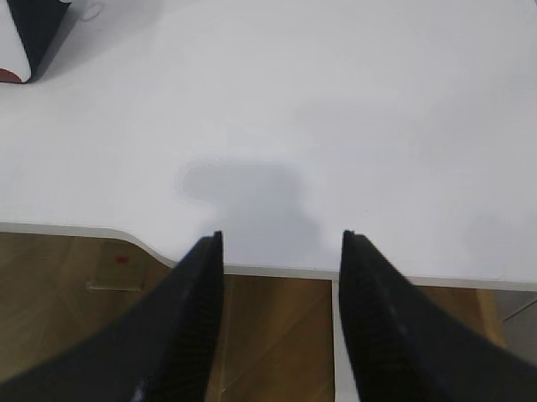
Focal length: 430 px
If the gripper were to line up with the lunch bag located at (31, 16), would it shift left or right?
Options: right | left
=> left
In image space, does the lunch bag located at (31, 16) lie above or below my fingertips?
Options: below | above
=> above
